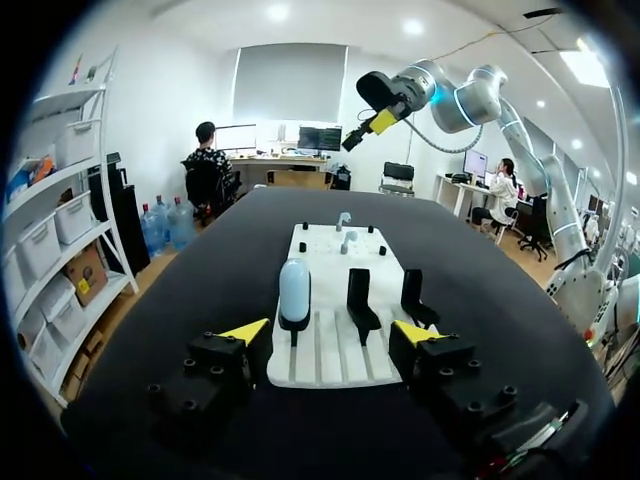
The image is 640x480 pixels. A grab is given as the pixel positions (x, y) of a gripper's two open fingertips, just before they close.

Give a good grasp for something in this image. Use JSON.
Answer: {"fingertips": [[346, 287], [357, 346]]}

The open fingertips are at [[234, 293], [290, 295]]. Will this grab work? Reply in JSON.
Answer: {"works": false, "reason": "finger_hits_object"}

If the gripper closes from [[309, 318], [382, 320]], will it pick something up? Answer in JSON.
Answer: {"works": false, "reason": "misses"}

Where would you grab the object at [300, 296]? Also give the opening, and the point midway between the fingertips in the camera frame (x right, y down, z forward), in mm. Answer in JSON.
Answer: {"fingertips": [[267, 301], [322, 305]], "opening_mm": 46, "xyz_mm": [-29, 49, 168]}

